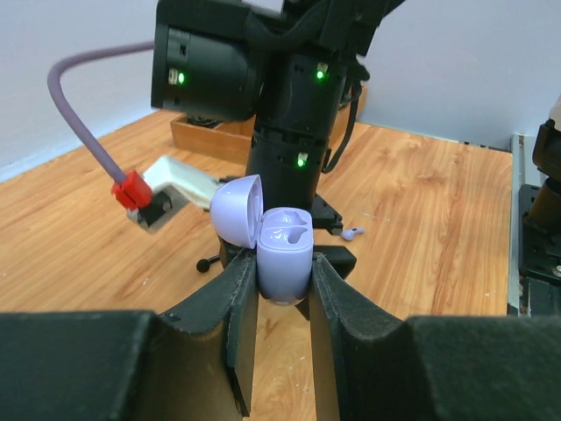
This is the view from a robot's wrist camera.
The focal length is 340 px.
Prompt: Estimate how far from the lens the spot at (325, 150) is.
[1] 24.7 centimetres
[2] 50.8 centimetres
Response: [1]

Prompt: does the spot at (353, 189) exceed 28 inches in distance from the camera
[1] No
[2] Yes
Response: [1]

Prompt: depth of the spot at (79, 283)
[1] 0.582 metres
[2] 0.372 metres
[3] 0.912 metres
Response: [2]

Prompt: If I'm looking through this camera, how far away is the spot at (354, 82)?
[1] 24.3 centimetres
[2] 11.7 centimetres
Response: [1]

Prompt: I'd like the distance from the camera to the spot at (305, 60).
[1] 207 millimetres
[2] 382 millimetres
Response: [1]

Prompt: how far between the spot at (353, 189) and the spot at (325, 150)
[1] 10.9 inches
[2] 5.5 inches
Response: [1]

